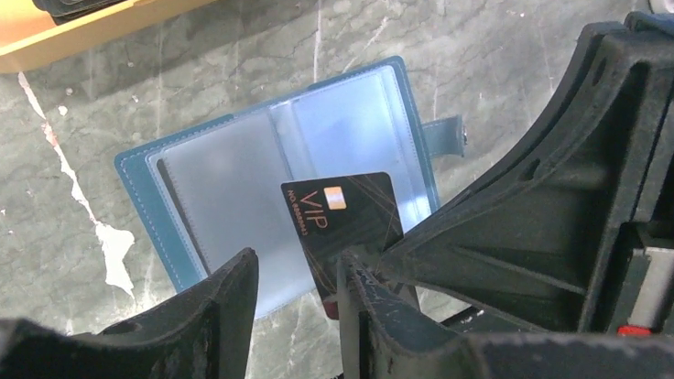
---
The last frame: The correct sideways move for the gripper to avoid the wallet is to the right.
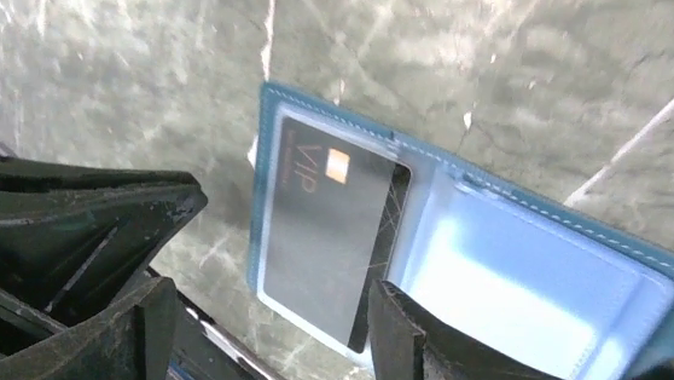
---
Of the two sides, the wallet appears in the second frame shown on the right.
